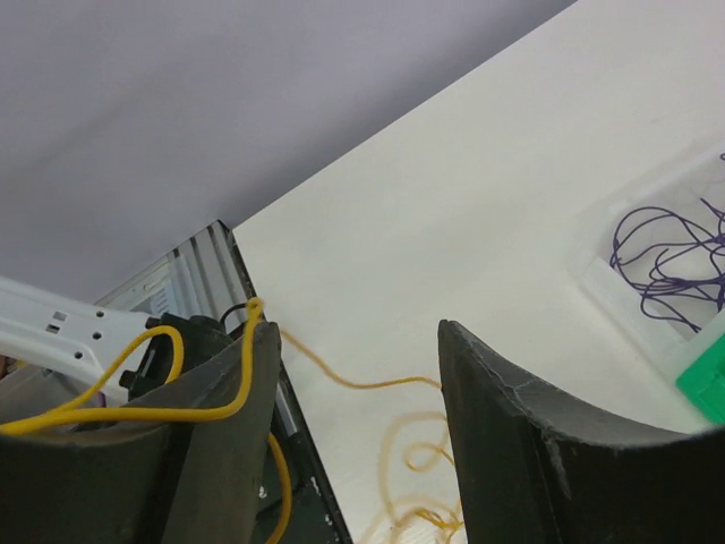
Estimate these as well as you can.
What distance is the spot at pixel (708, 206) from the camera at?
0.40 m
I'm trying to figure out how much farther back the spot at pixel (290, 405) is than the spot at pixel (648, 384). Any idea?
0.12 m
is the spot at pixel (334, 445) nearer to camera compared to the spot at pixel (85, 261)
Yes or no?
yes
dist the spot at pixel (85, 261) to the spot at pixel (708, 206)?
0.72 m
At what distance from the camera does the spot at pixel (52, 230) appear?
0.62 m
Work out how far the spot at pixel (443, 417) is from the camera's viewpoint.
0.42 m
